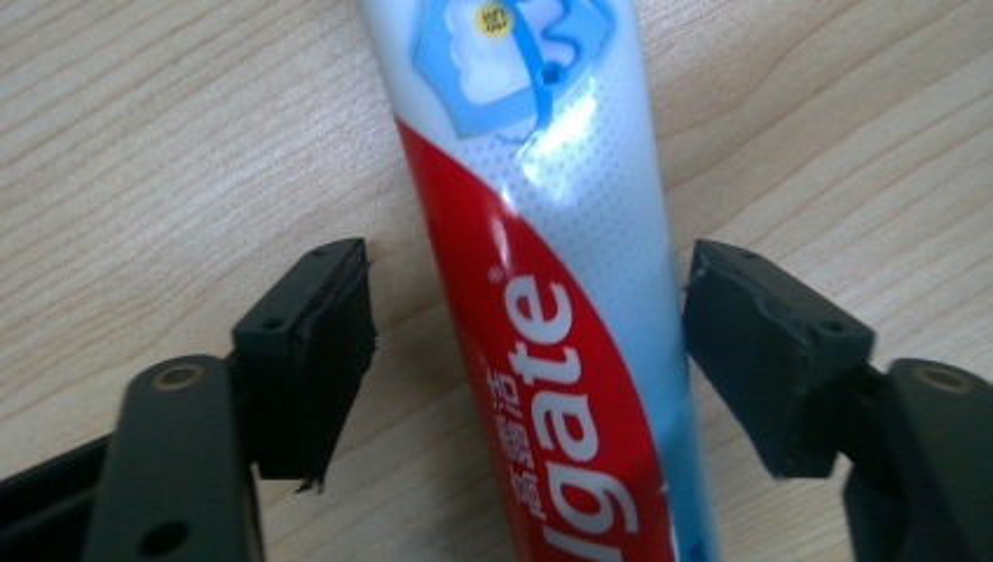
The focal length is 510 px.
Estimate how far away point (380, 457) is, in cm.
11.4
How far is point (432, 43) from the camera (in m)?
0.071
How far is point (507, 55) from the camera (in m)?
0.070
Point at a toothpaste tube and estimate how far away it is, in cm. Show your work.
Position in the image: (516, 73)
Endpoints: (446, 294), (670, 260)
Span in pixels = √((670 - 446)² + (294 - 260)²) = 227 px
True span ≈ 3.4 cm
Distance = focal length × true span / span in pixels = 510 × 3.4 / 227 = 7.6 cm
